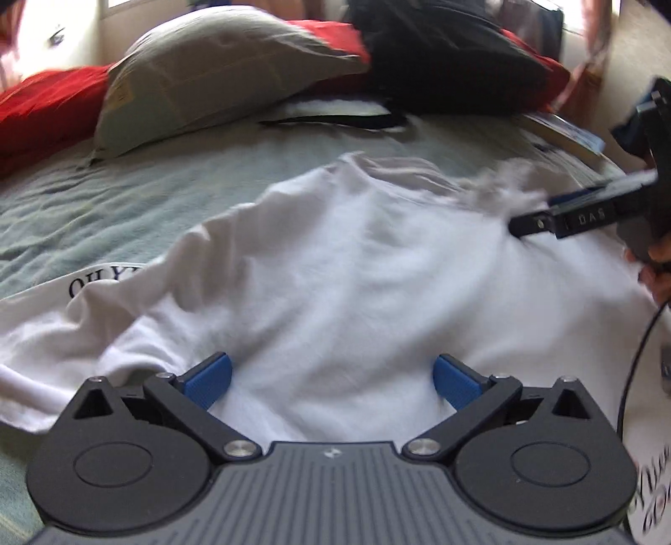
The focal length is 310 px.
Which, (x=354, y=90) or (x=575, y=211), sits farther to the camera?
(x=354, y=90)

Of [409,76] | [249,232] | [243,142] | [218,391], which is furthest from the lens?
[409,76]

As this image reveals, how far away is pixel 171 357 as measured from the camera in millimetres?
130

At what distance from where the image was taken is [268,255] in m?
0.19

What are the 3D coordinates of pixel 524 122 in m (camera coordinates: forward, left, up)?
(0.506, -0.406, 0.340)

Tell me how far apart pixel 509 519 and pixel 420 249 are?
183mm

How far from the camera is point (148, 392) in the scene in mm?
76

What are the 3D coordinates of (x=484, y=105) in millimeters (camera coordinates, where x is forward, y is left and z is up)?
(461, -281, 330)

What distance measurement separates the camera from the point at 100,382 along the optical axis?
0.07 meters

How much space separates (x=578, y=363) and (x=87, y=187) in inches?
20.15

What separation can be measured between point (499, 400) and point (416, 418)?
62 mm

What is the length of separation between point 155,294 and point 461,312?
0.584ft

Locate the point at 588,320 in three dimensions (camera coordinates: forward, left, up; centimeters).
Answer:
(16.3, -17.9, -2.6)

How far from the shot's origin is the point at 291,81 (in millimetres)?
408

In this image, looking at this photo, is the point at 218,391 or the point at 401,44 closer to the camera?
the point at 218,391

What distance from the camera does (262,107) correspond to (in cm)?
42.6

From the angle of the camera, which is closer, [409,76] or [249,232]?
[249,232]

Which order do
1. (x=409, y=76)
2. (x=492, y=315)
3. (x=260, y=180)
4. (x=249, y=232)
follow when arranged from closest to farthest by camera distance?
(x=492, y=315), (x=249, y=232), (x=260, y=180), (x=409, y=76)

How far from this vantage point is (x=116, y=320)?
0.502ft

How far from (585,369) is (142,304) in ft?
0.88

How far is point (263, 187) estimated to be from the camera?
27.3 cm

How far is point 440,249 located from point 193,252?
162 mm

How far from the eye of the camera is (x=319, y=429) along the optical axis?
12.5 cm
